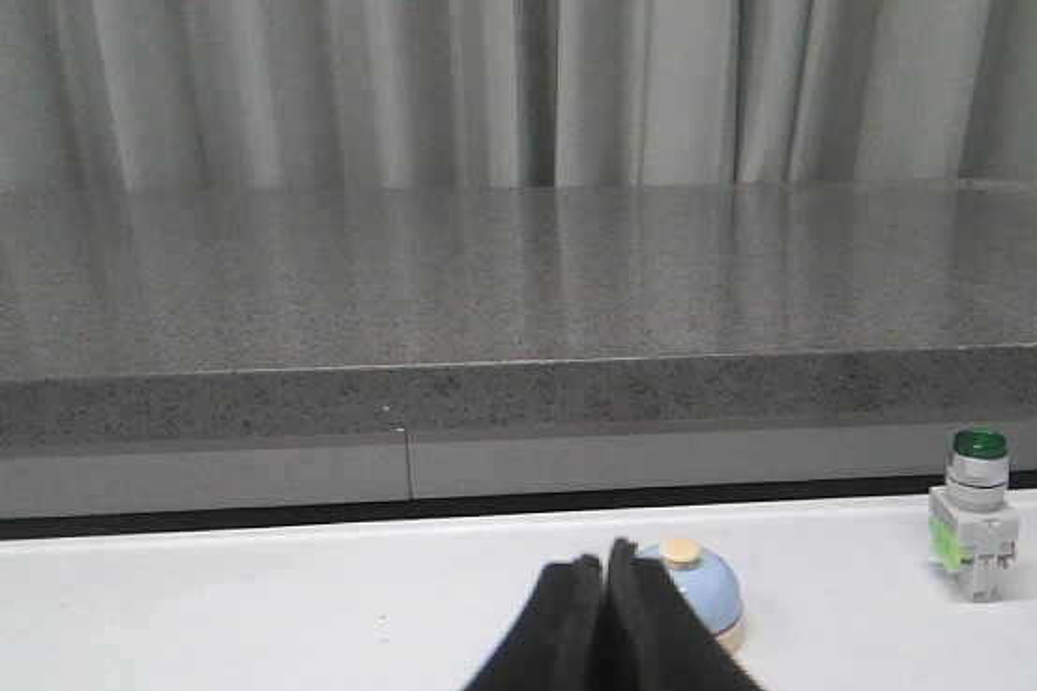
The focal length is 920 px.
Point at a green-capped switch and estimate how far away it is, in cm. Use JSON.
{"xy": [976, 536], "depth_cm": 44.6}
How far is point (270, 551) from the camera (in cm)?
51.1
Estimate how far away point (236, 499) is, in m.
0.540
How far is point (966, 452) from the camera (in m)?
0.441
